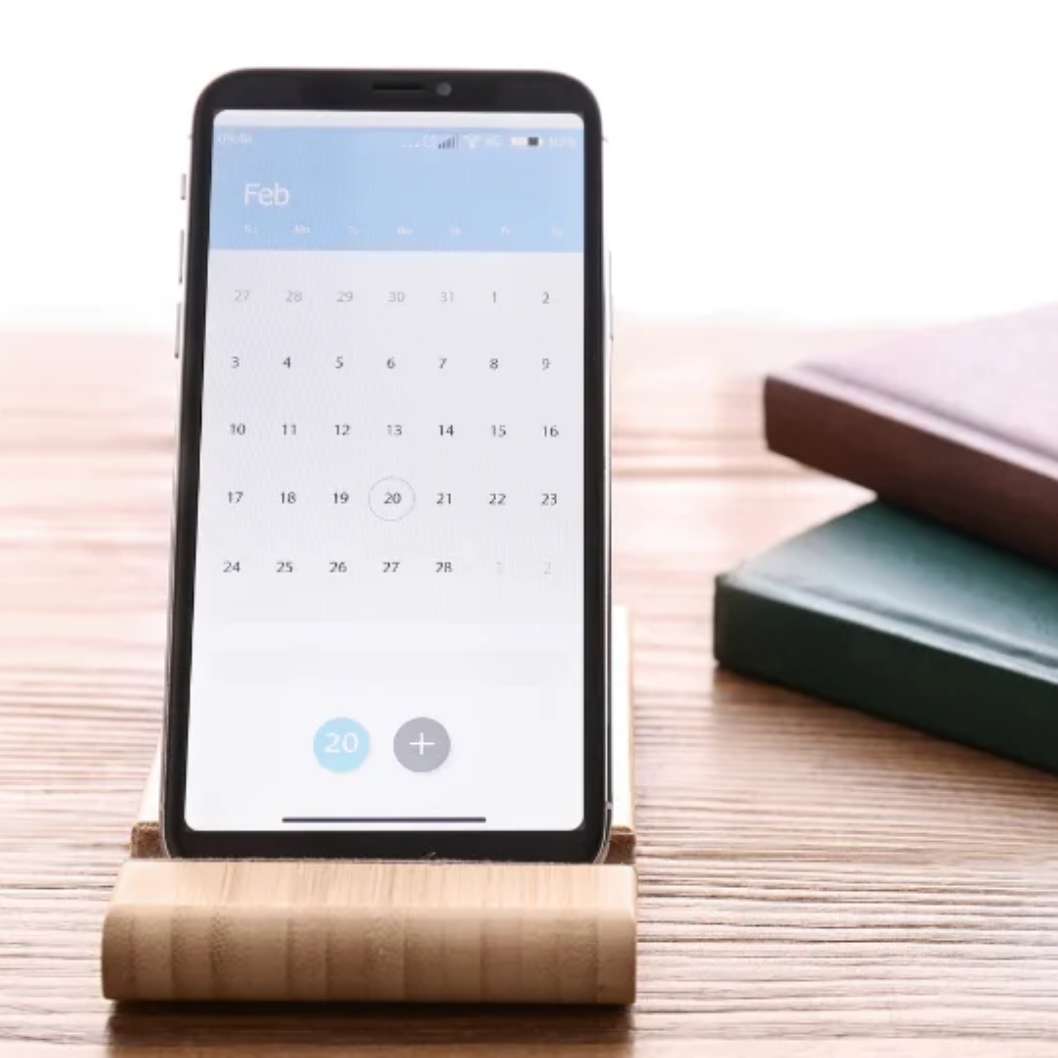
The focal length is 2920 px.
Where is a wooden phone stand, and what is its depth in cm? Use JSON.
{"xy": [383, 917], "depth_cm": 44.0}
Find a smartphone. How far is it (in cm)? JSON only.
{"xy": [392, 471], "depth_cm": 47.1}
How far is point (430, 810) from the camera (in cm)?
45.7
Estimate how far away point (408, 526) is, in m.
0.469
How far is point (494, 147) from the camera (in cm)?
47.9
